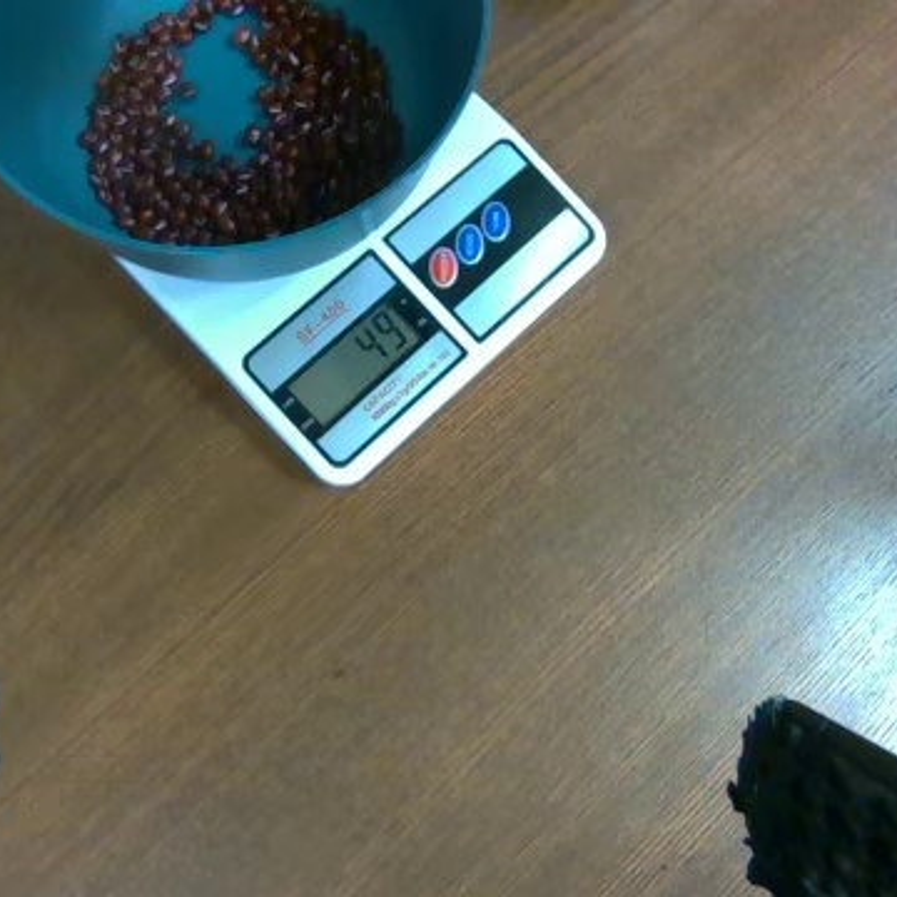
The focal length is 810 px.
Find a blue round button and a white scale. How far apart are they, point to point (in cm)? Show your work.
Blue round button: pixel (497, 215), depth: about 32.3 cm
White scale: pixel (347, 345), depth: about 31.1 cm
Offset across the image: about 8.0 cm
Depth offset = 32.3 - 31.1 = 1.2 cm
Total distance = sqrt(offset across the image^2 + depth offset^2) = sqrt(8.0^2 + 1.2^2) = 8.1 cm
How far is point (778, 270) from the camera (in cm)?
34.1
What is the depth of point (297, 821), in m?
0.291
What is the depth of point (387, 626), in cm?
30.7
